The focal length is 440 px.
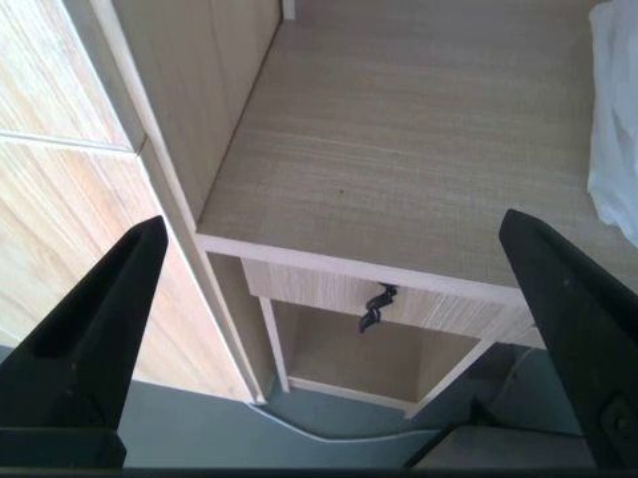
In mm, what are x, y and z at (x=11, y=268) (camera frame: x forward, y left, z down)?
(477, 360, 35)

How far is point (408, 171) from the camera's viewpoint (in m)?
0.42

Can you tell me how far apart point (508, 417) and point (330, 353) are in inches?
16.88

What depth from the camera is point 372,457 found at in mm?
931

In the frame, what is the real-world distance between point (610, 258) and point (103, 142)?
1.339ft

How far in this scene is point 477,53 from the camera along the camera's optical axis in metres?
0.52

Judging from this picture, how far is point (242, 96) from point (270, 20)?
0.12 meters

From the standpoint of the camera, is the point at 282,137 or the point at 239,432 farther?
the point at 239,432

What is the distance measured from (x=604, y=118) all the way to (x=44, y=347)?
18.28 inches

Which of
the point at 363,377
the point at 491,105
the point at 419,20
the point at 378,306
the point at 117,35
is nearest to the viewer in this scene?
the point at 117,35

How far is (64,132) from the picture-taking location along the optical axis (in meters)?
0.27

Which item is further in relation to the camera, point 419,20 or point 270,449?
point 270,449

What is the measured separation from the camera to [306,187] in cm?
40.4

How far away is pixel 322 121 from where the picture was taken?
45.1 cm

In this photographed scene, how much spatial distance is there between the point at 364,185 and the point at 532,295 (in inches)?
11.76

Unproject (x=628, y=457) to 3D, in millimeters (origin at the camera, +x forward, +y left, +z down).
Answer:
(83, -57, 41)

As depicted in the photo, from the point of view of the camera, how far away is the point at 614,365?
3.44 inches

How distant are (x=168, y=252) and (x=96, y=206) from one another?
76 mm

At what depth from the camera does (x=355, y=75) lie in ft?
1.62

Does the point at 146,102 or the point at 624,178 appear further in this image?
the point at 624,178

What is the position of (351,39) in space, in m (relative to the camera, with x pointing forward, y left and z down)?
(0.529, -0.039, -0.243)

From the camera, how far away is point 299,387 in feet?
3.17

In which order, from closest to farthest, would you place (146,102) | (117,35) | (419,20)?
(117,35), (146,102), (419,20)
